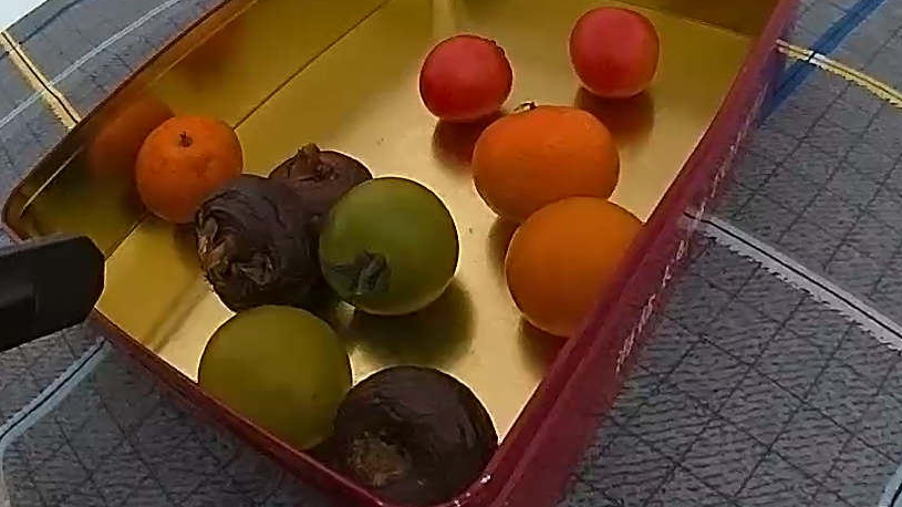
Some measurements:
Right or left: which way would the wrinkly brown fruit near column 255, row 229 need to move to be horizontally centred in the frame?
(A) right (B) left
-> A
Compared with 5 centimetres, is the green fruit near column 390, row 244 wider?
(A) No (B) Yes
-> A
